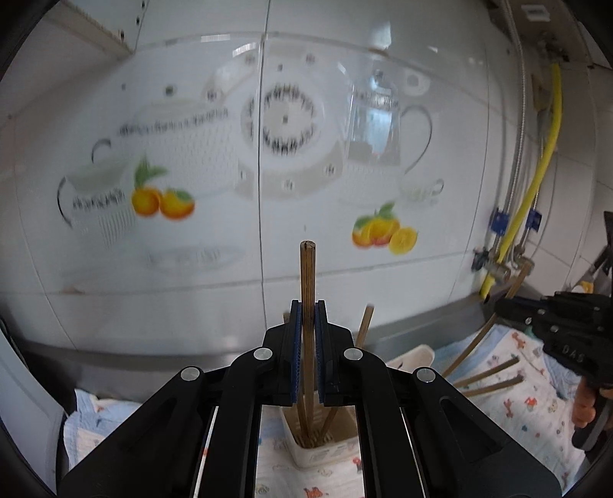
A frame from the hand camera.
How far does the spot at pixel (184, 239) lie from the point of view of this shot in centimetres? Answer: 20.6
Find the distance between the spot at pixel (152, 357) and the camera. Use centimetres. Answer: 24.8
Range to the spot at pixel (247, 228) in centimetres? Answer: 22.1
how far apart the spot at pixel (247, 228) and the spot at pixel (476, 86)
Use centimetres. Answer: 37.4
does the camera sit more than 10 centimeters from the spot at pixel (322, 246)
Yes or no? Answer: Yes
The spot at pixel (127, 239): more than 10 centimeters from the lens or not? Yes or no? Answer: Yes
